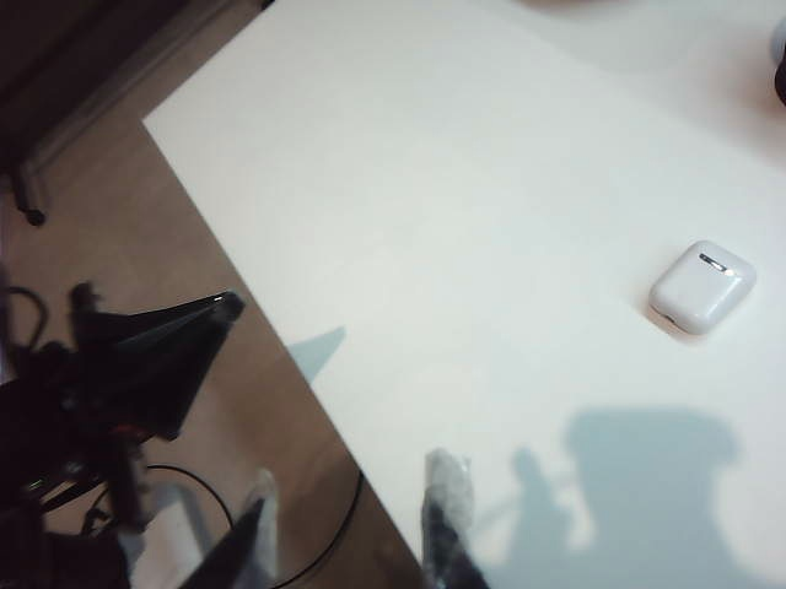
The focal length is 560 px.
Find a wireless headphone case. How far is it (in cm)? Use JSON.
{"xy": [700, 286], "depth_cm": 33.9}
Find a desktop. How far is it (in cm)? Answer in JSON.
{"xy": [491, 184], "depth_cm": 46.2}
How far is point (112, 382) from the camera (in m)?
0.29
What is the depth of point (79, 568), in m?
0.39
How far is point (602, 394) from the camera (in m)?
0.35
